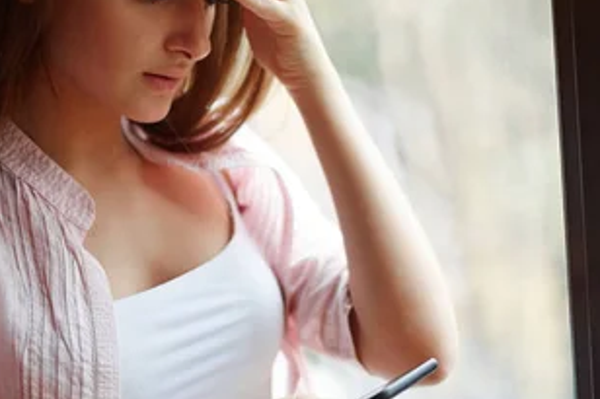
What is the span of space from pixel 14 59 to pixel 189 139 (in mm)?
202

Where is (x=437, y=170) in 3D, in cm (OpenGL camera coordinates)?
(15, 3, -100)

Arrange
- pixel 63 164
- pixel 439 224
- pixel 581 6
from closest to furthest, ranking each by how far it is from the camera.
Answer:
1. pixel 581 6
2. pixel 63 164
3. pixel 439 224

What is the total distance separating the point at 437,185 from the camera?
1.00 meters

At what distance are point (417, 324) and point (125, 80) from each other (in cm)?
34

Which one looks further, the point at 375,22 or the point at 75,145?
the point at 375,22

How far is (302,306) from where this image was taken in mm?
932

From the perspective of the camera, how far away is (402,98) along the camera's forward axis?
1.01 m

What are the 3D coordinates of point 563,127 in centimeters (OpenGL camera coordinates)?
(23, 6, -77)

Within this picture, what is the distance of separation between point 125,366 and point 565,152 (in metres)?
0.42

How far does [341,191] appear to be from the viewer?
847mm

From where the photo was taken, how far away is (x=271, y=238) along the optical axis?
3.11 feet

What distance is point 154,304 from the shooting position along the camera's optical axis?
82cm

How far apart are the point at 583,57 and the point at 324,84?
0.25m

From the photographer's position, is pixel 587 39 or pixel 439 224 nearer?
pixel 587 39

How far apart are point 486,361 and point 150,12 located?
1.72 ft

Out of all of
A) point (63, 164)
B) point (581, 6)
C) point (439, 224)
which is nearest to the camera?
point (581, 6)

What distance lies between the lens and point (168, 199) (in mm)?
913

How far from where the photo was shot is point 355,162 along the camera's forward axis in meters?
0.85

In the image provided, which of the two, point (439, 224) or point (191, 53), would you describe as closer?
point (191, 53)

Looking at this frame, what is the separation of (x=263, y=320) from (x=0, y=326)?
0.24 metres

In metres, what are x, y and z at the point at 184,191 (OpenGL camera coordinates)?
(-0.11, 0.01, -0.93)

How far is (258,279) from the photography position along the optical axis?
2.94ft
